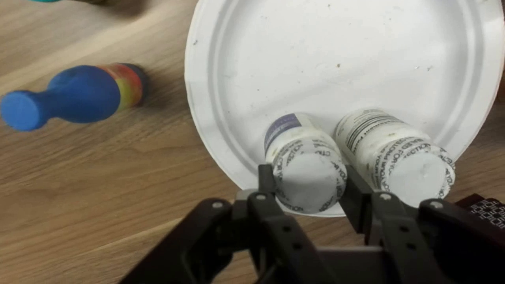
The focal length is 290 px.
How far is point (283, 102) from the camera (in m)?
0.226
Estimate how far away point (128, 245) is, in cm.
27.2
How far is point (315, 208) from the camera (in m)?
0.154
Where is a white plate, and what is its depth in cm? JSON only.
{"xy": [323, 58], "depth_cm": 21.5}
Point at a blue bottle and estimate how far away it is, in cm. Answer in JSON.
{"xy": [92, 91], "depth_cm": 15.4}
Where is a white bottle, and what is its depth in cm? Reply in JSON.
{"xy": [302, 153], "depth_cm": 14.6}
